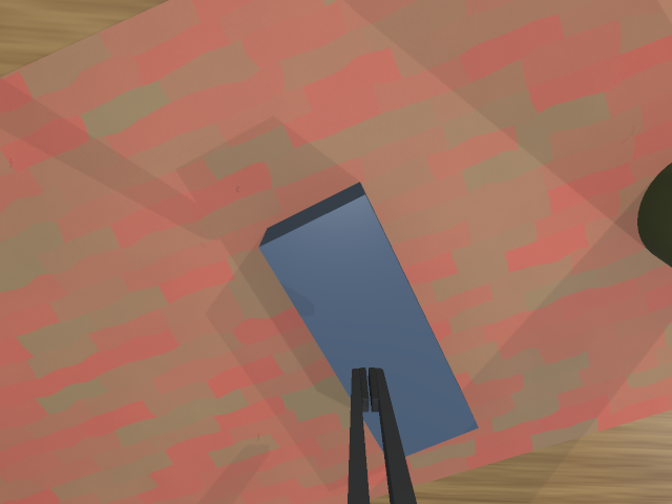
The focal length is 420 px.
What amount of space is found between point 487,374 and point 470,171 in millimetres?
99

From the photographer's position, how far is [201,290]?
183 millimetres

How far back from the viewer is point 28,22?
0.146 metres

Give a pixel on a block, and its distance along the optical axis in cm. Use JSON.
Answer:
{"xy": [368, 314], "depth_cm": 16.2}

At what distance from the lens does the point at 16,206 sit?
6.62 inches

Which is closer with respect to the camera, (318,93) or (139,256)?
(318,93)

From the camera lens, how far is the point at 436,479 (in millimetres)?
225

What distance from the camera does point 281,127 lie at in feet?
0.524

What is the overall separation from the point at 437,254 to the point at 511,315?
0.156 feet

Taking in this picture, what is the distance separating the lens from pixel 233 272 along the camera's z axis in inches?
7.10

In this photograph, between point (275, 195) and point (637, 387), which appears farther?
point (637, 387)

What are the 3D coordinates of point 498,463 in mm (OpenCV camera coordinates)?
(86, 112, 222)

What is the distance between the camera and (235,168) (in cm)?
16.5

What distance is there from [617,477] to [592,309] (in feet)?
0.360

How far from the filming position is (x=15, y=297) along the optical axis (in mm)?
182

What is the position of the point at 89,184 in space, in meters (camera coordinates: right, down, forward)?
(-0.097, -0.027, 0.166)

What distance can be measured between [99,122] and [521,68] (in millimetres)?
159

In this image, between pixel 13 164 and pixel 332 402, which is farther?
pixel 332 402
